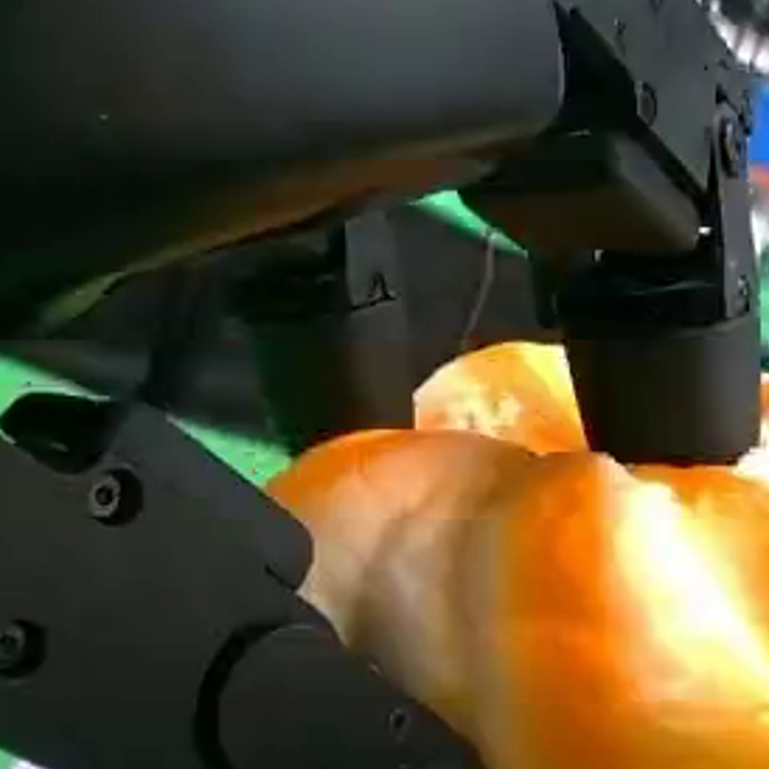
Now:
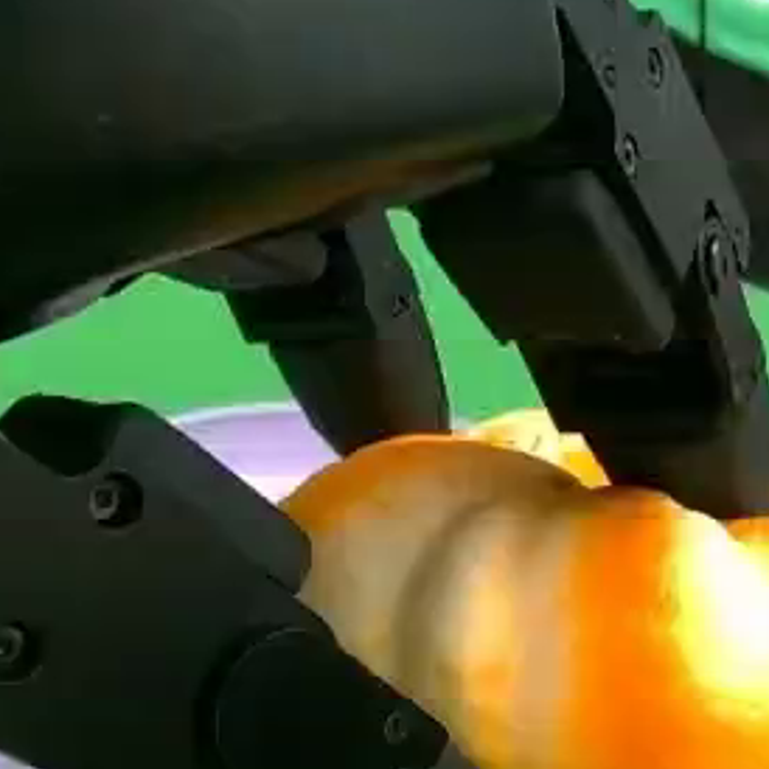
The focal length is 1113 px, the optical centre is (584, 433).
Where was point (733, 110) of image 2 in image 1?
hidden
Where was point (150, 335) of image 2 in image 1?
hidden
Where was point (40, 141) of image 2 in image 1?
on the gripper
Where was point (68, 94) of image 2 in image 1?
on the gripper
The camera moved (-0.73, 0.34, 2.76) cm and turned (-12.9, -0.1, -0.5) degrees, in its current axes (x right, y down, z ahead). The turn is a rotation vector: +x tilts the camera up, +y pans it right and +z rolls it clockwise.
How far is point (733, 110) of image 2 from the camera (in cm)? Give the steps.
Same point in image 1: hidden, so can't triangulate
Depth ≈ 97.1 cm
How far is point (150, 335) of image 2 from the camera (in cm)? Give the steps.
Same point in image 1: hidden, so can't triangulate
Depth ≈ 34.3 cm
